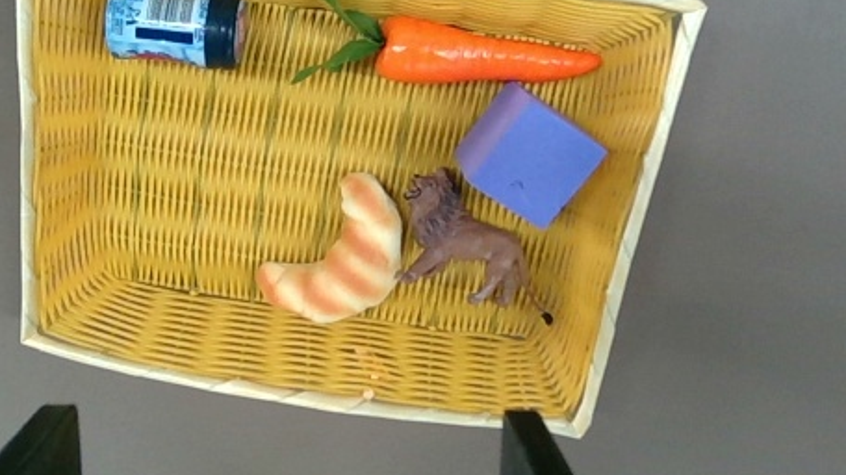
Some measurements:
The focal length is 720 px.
**Across and up/down, how far is the yellow basket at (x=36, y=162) from where the TCP is pointing, in cm? Just the number. Positive means right and up.**
-18.0, 2.8

**Advance the TCP 60 centimeters along its approach direction: would it remain short of the yellow basket?**
No

